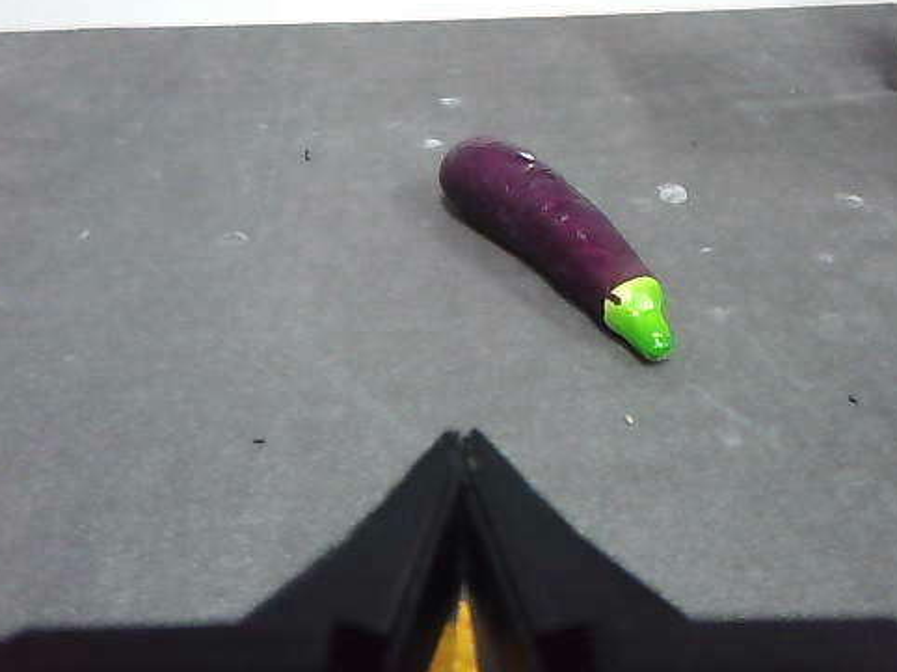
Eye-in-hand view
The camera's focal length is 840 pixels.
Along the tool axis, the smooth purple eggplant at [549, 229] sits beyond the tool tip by 9.8 inches.
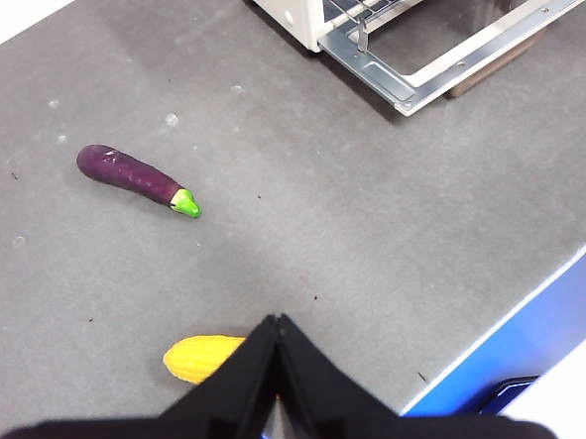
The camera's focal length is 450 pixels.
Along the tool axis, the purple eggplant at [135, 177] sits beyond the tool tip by 15.1 inches.
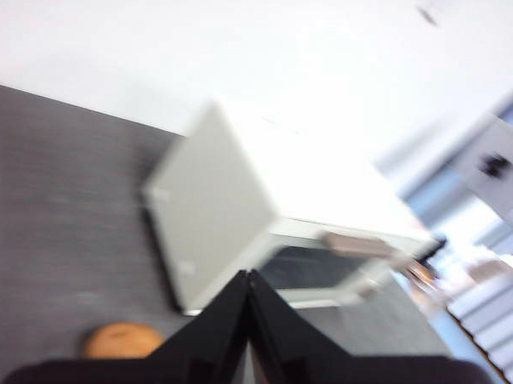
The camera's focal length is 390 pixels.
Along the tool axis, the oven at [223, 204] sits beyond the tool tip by 10.7 inches.
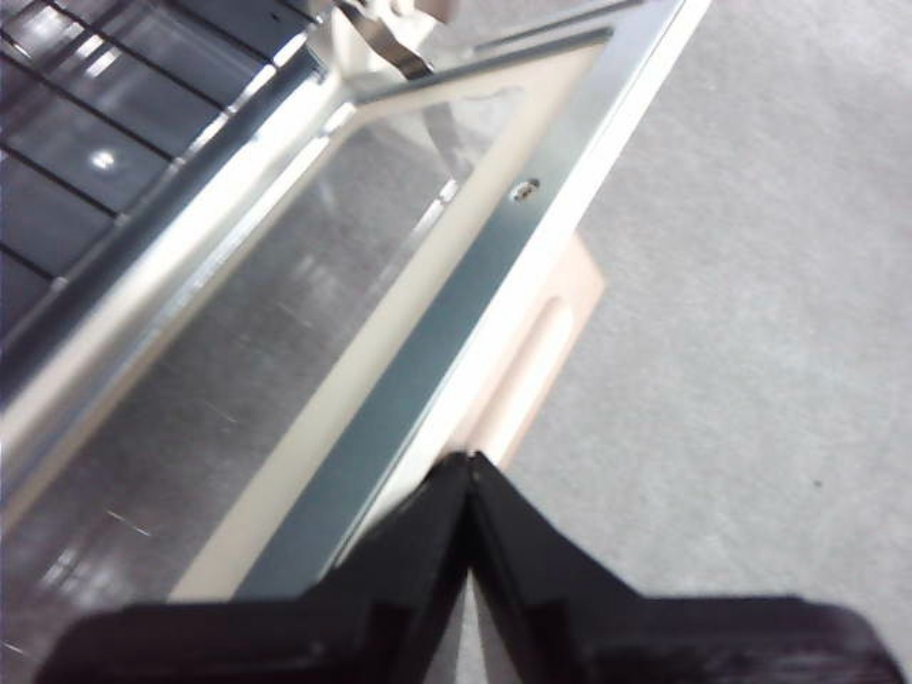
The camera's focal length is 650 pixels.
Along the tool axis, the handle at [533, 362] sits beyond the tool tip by 1.8 inches.
